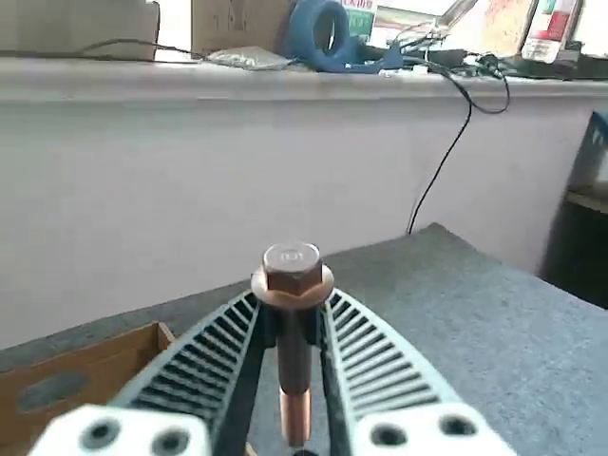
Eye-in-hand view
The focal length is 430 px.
Tell me the distance from the viewpoint to pixel 389,238.
[A] 743 mm [B] 1293 mm
-> [A] 743 mm
From the copper bolt at 292,314, how far is the pale wall at 191,171?
[A] 908 mm [B] 591 mm [C] 385 mm
-> [C] 385 mm
Report the depth value at the copper bolt at 292,314.
[A] 117 mm [B] 77 mm
-> [A] 117 mm
